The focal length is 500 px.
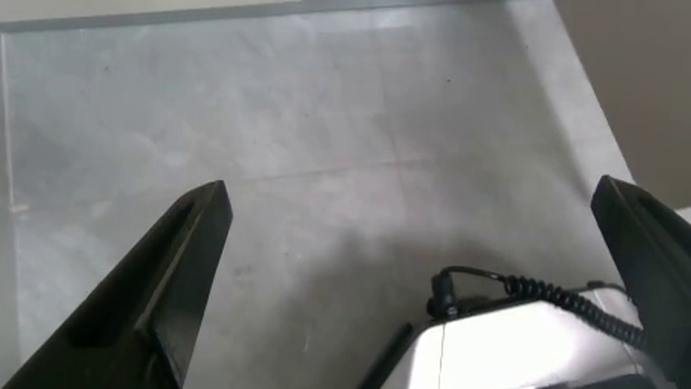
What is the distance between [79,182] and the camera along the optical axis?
709 millimetres

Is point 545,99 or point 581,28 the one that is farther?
point 545,99

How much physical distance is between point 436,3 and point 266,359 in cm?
61.4

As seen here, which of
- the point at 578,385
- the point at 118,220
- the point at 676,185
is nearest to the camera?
the point at 578,385

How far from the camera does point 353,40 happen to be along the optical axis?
792 millimetres

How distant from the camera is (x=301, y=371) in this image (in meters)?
0.689

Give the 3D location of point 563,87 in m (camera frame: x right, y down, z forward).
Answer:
(0.371, -0.184, 0.828)

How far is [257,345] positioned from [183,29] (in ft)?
1.574

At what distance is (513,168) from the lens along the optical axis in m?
0.787

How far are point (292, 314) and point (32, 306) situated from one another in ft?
1.126

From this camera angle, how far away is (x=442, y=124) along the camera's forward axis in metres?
0.788

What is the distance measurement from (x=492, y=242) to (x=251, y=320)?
1.251ft

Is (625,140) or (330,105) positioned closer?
(625,140)

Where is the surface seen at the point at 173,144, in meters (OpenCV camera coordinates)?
(-0.251, -0.072, 0.736)

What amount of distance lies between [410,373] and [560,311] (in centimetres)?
18.0

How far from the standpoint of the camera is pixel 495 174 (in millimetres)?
781

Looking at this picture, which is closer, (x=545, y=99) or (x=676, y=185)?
(x=676, y=185)

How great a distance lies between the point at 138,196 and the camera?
2.351ft

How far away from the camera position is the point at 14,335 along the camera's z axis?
2.126 feet

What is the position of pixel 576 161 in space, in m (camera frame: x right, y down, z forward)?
(0.387, -0.056, 0.805)

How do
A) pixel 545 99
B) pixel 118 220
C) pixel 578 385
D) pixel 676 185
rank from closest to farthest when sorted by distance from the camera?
pixel 578 385
pixel 676 185
pixel 118 220
pixel 545 99

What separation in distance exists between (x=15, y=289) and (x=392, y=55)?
0.632 meters

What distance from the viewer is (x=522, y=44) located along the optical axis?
2.728 feet
